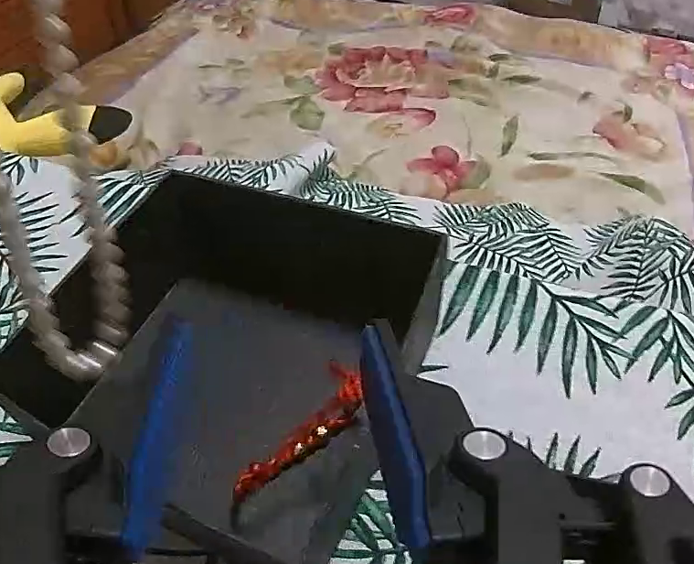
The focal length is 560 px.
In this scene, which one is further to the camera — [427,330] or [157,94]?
[157,94]

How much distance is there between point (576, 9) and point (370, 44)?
0.831m

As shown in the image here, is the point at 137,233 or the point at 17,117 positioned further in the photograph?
the point at 17,117

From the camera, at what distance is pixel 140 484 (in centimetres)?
7.2

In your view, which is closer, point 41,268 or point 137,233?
point 137,233

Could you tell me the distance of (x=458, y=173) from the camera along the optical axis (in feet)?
2.603

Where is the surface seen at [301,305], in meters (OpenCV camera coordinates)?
(-0.021, 0.011, 0.258)

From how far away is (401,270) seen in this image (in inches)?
8.70

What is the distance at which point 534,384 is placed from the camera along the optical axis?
0.746ft

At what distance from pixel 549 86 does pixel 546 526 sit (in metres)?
1.039

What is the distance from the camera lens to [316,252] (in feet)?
0.772

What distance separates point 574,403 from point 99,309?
20.2 cm

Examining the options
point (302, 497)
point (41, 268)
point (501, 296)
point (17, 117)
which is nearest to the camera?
point (302, 497)

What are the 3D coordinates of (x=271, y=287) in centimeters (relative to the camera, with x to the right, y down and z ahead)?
(-3.5, 0.3, 26.1)

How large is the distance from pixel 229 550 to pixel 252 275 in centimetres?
13.4

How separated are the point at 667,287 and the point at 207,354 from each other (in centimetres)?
39.3

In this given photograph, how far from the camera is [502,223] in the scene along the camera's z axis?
68.7 cm

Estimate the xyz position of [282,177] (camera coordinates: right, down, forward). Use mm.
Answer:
(-76, -125, 663)

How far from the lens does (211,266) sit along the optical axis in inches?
10.52

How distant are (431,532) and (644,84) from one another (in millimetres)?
1142

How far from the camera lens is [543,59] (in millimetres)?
1040

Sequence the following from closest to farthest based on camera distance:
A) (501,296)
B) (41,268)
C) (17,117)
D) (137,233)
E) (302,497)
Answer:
(302,497) < (137,233) < (501,296) < (41,268) < (17,117)

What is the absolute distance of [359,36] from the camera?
114.5 cm
